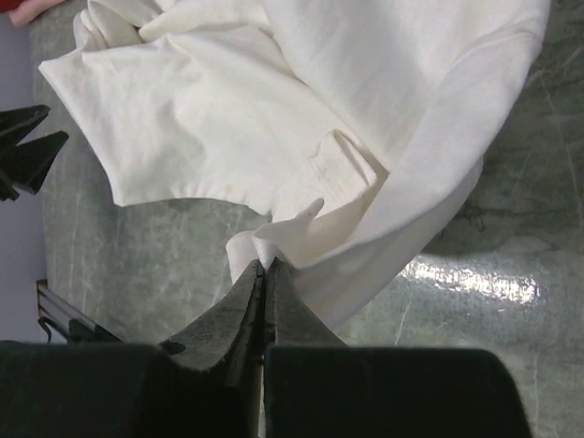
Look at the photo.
**Quick one: depth of the surface at (563, 17) in centimetres? Digits only.**
17.5

**So how far is the surface at (523, 263) from the surface at (184, 17) in centimetres? Digits only.**
29.6

**distance camera the surface at (184, 17)
I need it in centimetres. Digits only.**
33.1

